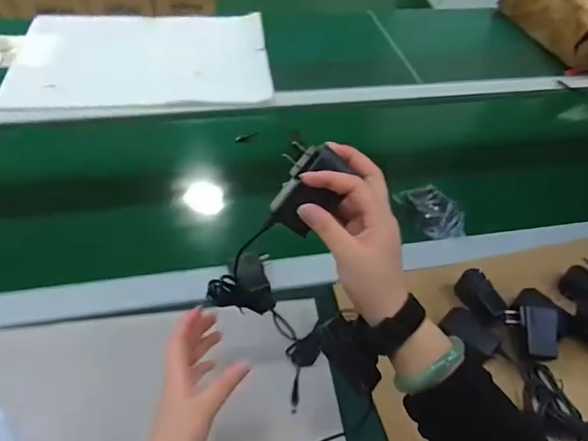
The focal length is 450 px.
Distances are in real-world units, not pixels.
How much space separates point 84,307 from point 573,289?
761 mm

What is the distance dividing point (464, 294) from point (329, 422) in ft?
0.872

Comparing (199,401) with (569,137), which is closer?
(199,401)

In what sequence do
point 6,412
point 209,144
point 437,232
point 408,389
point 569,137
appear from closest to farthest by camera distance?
point 408,389 < point 6,412 < point 437,232 < point 209,144 < point 569,137

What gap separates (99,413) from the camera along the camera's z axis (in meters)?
0.530

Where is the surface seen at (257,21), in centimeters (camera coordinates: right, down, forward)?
(-9.0, -48.8, 114.8)

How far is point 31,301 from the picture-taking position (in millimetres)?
744

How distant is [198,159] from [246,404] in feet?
1.668

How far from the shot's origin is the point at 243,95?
3.157 ft

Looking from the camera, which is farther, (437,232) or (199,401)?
(437,232)

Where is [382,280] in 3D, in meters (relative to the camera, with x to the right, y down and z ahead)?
(0.071, 0.049, 0.361)

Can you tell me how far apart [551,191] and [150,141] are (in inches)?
52.21

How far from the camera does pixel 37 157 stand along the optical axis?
75.3 centimetres

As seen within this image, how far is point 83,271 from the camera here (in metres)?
0.798

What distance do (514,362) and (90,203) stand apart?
0.715 meters

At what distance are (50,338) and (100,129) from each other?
396mm

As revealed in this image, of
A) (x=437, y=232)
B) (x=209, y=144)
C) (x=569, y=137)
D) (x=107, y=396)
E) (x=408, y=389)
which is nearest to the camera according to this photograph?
(x=408, y=389)

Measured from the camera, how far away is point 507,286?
2.368 feet

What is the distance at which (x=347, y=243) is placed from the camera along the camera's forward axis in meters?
0.366

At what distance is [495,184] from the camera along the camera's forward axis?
1.895 metres

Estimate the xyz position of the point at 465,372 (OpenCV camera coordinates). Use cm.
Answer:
(16.9, 15.1, 43.7)

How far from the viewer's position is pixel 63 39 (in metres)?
1.037
